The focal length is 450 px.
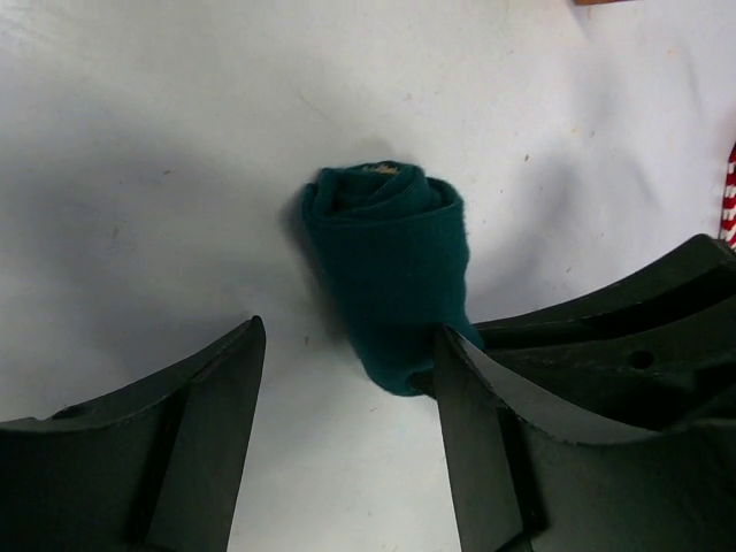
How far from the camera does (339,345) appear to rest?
7.37 inches

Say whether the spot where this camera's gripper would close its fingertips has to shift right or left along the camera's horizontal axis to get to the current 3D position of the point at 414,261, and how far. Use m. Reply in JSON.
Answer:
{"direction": "right", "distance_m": 0.022}

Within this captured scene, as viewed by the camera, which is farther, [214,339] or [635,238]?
[635,238]

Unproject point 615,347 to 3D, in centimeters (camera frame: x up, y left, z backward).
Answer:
(-2.4, -8.7, -15.6)

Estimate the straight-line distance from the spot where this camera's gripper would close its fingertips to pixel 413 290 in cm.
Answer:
2.6

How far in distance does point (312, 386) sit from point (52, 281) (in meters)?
0.10

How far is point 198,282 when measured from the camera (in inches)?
5.50

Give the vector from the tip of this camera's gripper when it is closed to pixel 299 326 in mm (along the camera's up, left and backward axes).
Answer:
(0, 19, -21)

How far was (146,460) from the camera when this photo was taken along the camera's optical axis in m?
0.07

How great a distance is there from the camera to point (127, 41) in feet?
0.35

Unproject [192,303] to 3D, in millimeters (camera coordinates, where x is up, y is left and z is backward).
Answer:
(-8, 55, -141)

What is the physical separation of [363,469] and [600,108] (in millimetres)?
238

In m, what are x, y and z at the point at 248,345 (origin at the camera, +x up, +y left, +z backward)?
(-0.019, 0.034, -0.130)

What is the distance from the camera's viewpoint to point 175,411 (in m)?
0.08

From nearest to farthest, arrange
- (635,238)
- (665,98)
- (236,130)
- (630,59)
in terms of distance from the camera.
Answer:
(236,130) < (630,59) < (665,98) < (635,238)

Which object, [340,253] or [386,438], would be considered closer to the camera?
[340,253]

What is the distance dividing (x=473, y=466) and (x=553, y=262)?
0.697 ft

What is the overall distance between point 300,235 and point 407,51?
7.6cm

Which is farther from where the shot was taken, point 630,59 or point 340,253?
point 630,59

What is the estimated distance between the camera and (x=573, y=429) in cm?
6.8

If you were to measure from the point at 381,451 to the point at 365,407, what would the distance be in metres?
0.04

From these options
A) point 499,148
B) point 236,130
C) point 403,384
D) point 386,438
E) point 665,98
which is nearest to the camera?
point 236,130

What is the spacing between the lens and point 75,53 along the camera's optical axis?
0.10 m

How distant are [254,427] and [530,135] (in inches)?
7.27

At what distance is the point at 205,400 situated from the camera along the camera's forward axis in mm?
95

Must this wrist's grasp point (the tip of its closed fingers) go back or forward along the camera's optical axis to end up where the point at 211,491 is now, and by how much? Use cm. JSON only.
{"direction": "back", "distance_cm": 5.0}

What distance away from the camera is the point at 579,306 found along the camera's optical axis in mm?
175
